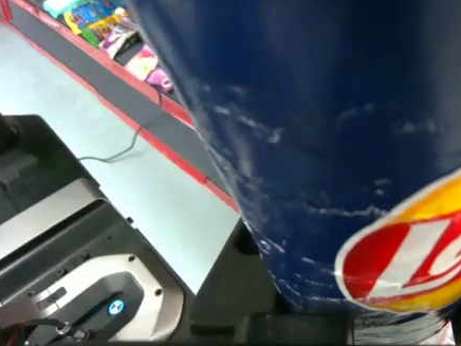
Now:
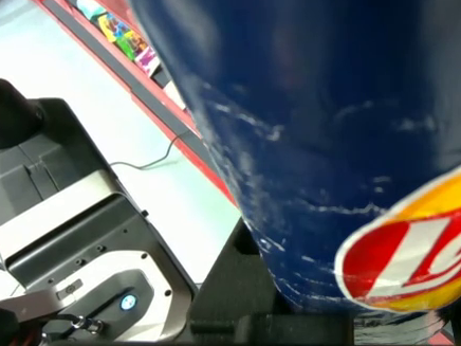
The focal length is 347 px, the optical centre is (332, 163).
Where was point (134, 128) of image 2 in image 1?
[101, 126]
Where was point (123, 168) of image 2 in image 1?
[90, 163]
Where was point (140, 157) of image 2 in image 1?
[105, 149]
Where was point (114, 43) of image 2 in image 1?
[79, 35]
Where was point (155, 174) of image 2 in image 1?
[123, 166]
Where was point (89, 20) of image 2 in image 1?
[55, 18]
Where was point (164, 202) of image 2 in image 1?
[129, 187]
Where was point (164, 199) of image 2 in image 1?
[129, 185]
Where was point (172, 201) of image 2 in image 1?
[138, 186]
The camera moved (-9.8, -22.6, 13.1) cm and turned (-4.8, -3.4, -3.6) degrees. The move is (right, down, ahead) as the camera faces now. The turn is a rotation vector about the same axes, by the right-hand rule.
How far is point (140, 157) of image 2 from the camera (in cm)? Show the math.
Same point in image 1: (105, 149)
Lens distortion: small
Without the rotation = (105, 149) rotated by (4.8, 3.4, 3.6) degrees = (134, 108)
Parallax in y = 108 − 157 = -49 px
Pixels from centre = 108 − 163 = -55 px
Depth = (focal length × move down − pixels from centre × move ahead) / parallax = (347 × (-22.6) − (-55) × 13.1) / (-49) = (-7842.2 − (-720.5)) / (-49) = -7121.7 / (-49) = 145.3 cm
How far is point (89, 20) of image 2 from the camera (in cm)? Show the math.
Same point in image 1: (55, 18)
Lens distortion: small
Without the rotation = (55, 18) rotated by (4.8, 3.4, 3.6) degrees = (87, -27)
Parallax in y = -27 − 20 = -47 px
Pixels from centre = -27 − 163 = -190 px
Depth = (focal length × move down − pixels from centre × move ahead) / parallax = (347 × (-22.6) − (-190) × 13.1) / (-47) = (-7842.2 − (-2489)) / (-47) = -5353.2 / (-47) = 113.9 cm
